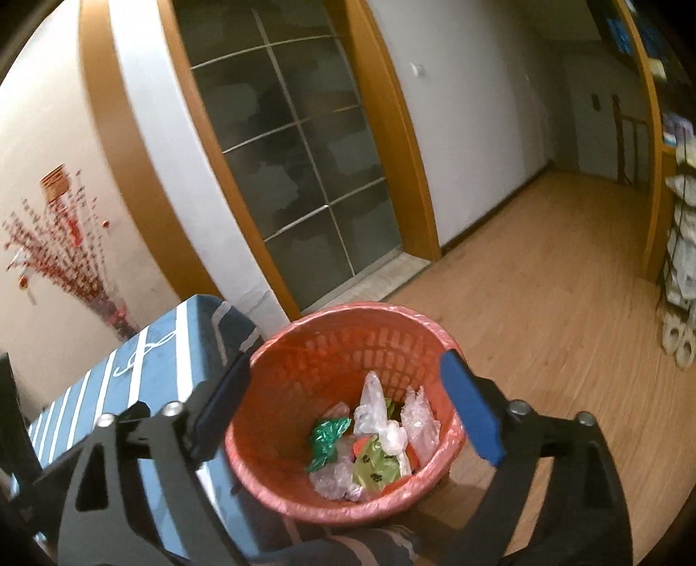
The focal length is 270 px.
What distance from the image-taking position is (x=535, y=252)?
142.5 cm

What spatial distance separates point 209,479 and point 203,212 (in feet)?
3.033

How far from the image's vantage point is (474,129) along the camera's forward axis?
1556 millimetres

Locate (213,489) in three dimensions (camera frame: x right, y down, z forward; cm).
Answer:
(-13.0, 20.1, 17.9)

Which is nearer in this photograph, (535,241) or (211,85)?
(211,85)

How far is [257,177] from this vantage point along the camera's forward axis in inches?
47.95

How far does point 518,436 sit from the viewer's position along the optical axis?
0.057 metres

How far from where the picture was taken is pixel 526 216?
1816 millimetres

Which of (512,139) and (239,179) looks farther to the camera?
(512,139)

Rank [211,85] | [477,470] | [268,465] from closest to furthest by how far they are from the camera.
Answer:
[268,465]
[477,470]
[211,85]

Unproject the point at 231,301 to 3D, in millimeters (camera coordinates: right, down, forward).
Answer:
(-484, 75, 1056)

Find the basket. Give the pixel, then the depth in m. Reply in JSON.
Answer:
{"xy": [305, 348], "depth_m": 0.381}

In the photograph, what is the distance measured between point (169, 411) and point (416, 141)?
153.5 centimetres

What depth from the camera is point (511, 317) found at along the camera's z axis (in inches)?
43.65

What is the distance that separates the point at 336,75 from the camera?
3.926 ft

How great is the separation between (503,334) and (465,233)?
0.971 m

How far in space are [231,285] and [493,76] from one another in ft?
8.328

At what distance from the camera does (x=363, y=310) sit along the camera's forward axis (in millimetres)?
358
